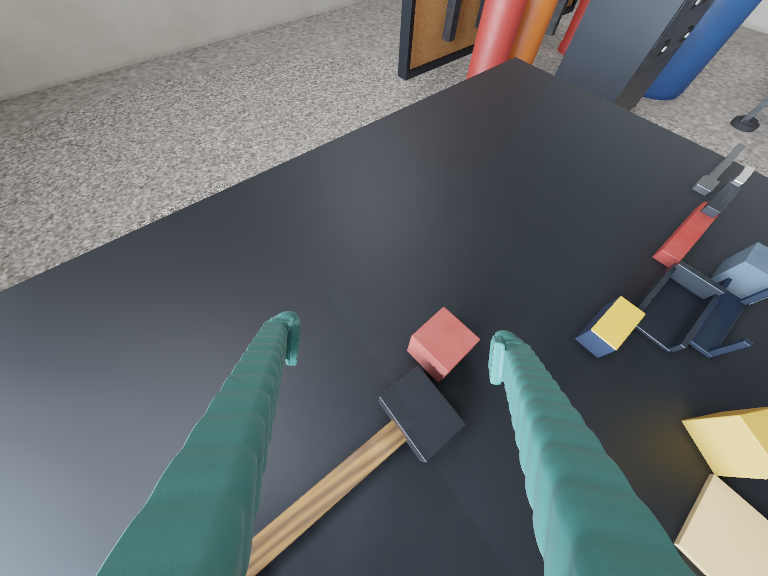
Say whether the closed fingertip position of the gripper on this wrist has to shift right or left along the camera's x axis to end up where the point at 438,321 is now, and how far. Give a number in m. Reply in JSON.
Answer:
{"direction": "right", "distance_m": 0.080}

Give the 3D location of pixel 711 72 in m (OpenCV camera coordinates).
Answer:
(3.303, -2.173, 2.902)

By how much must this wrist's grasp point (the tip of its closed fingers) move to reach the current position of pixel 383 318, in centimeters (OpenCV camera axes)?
(-1.1, 0.3, 26.9)

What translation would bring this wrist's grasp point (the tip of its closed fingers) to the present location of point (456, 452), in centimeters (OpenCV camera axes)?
(10.5, 20.4, 15.9)

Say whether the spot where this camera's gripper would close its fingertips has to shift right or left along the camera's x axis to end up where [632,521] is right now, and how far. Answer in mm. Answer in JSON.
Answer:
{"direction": "right", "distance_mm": 49}

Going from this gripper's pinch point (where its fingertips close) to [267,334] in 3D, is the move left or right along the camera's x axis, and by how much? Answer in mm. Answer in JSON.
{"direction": "left", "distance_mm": 100}

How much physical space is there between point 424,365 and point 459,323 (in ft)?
0.324

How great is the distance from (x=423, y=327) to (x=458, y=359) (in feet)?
0.241

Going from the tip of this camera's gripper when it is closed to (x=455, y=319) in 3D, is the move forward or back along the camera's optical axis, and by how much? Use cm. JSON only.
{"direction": "forward", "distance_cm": 18.5}

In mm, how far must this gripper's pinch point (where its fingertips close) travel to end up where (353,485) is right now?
258

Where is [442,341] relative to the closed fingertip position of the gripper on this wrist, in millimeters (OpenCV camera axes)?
(84, 29, 165)

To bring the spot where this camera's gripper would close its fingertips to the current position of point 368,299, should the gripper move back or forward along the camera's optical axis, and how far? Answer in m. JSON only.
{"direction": "forward", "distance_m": 0.289}

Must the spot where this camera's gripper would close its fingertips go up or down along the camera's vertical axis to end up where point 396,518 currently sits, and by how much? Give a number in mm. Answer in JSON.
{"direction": "down", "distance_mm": 274}

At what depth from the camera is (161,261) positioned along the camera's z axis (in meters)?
0.619

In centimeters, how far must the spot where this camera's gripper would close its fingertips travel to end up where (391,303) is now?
28.7

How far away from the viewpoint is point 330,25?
10.585 ft

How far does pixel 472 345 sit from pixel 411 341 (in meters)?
0.098

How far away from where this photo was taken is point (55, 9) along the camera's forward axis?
2.227 m

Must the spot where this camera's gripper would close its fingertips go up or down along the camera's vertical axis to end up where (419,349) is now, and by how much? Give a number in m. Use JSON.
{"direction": "down", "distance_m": 0.045}

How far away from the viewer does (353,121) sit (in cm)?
233.5
